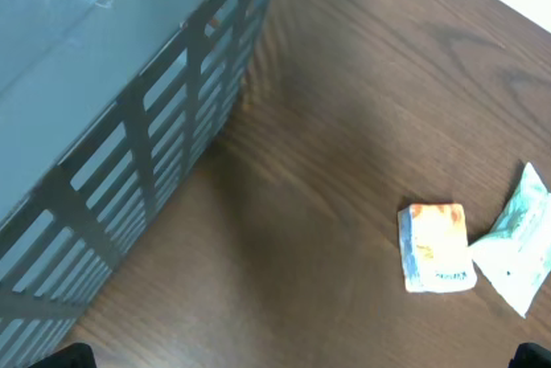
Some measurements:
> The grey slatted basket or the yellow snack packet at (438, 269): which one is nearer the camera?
The grey slatted basket.
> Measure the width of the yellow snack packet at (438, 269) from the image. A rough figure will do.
Approx. 2 inches.
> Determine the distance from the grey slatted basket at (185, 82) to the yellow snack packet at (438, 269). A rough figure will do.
Approx. 10 inches.
